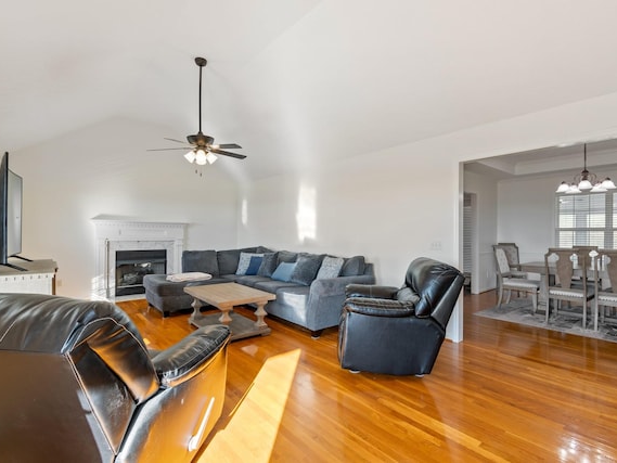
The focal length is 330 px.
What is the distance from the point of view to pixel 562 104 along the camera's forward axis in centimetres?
285

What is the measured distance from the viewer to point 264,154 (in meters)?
5.96

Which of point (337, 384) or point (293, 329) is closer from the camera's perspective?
point (337, 384)

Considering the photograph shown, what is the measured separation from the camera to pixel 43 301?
1107mm

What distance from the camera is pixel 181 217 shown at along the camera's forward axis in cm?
679

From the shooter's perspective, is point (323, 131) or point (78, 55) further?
point (323, 131)

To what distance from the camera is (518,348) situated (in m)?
3.49

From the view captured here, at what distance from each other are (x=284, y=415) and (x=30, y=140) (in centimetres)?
536

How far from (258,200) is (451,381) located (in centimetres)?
520

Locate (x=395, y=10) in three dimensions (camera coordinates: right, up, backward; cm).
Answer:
(68, 172, -255)

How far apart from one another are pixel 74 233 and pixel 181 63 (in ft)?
11.9

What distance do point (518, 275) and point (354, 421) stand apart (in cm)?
477

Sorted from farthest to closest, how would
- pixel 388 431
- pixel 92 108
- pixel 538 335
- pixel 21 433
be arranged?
pixel 92 108
pixel 538 335
pixel 388 431
pixel 21 433

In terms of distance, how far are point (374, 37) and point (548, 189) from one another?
215 inches

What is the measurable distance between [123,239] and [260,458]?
209 inches

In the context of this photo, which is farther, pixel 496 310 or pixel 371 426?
pixel 496 310

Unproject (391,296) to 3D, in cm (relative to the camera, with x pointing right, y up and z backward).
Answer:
(90, -69, -350)

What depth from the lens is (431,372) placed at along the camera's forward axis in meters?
2.88

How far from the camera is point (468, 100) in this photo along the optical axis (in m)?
3.18

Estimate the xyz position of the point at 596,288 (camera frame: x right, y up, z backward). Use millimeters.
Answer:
(3519, -701, -3910)

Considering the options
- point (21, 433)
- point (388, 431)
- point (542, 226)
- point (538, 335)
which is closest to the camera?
point (21, 433)

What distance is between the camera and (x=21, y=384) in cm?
103

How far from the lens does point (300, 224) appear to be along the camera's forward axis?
19.7 feet
